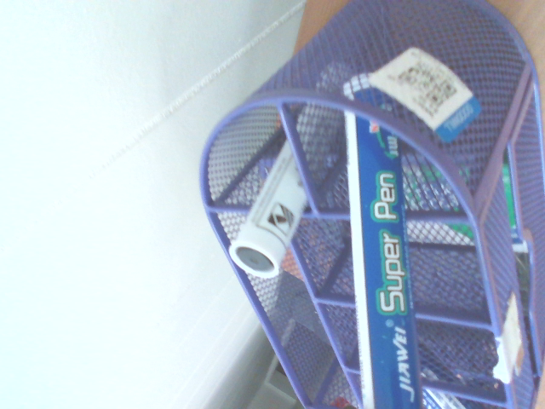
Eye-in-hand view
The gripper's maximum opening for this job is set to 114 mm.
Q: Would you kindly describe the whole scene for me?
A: A purple mesh organizer with several compartments stands beside a pale, brightly lit wall. It holds a white cylindrical item and a long blue and white box printed with "Super Pen". A tag with a QR code is also visible near the top.
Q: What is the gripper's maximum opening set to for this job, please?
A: 114 mm
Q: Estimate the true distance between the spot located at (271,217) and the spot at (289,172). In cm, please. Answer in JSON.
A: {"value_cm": 1.9}
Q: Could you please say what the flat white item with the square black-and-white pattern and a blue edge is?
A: A tag with a QR code
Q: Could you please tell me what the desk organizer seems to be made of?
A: It seems to be made of metal mesh with a coloured coating.
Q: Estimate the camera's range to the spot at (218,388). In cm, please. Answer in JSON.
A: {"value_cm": 64.0}
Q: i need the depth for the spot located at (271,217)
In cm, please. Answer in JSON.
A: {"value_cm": 16.4}
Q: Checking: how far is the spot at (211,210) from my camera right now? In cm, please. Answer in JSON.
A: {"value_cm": 19.9}
